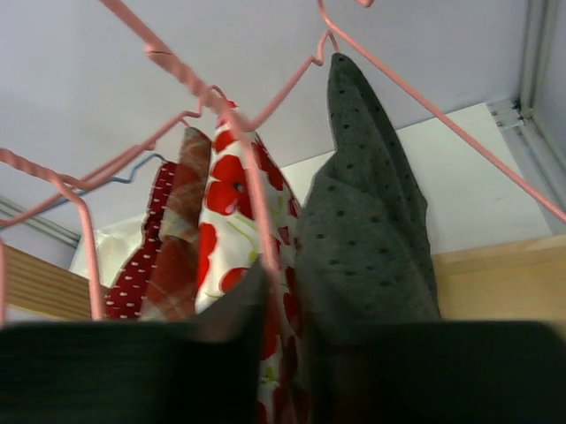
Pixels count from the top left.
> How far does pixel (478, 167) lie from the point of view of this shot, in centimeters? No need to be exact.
around 60 cm
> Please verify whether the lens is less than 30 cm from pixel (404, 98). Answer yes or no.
no
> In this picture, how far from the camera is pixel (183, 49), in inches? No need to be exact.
around 22 in
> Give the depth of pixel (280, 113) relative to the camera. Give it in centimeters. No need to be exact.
around 67 cm
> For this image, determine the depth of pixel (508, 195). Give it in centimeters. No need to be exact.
around 55 cm
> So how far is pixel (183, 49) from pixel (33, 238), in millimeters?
around 734 mm
